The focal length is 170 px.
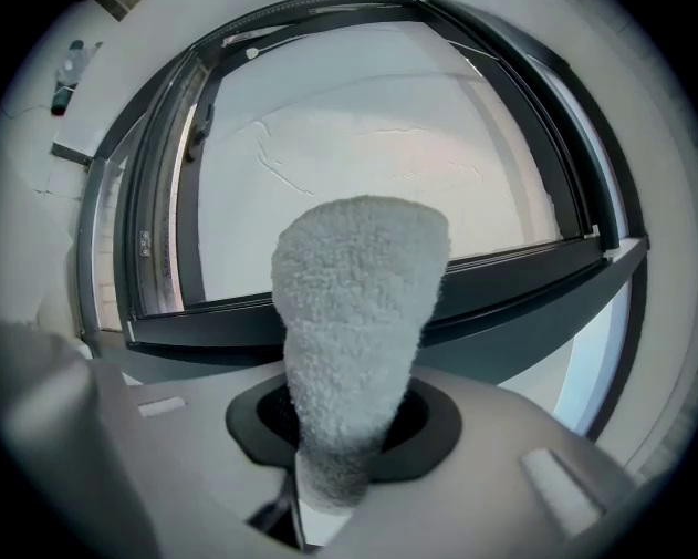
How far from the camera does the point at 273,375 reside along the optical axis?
0.232 feet

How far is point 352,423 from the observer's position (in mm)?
58

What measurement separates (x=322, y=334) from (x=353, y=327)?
0.038 feet

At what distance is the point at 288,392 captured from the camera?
66 millimetres

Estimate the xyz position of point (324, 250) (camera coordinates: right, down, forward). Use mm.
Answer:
(-9, -10, 58)

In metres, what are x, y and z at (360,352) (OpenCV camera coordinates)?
(0.004, 0.027, 0.058)

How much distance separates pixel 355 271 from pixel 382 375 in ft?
0.14

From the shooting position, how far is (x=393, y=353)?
0.06m

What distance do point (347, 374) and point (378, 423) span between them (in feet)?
0.10

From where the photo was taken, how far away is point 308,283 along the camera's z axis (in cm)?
6.0

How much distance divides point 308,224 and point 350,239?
17 mm

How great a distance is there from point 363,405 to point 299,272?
0.06 metres

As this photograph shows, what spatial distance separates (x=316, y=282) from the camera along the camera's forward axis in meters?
0.06

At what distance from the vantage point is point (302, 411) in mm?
62

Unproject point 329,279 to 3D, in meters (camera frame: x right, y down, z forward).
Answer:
(-0.007, 0.000, 0.058)

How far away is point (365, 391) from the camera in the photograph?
5.9 cm

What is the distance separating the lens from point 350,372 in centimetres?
5.8

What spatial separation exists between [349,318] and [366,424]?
0.05 metres
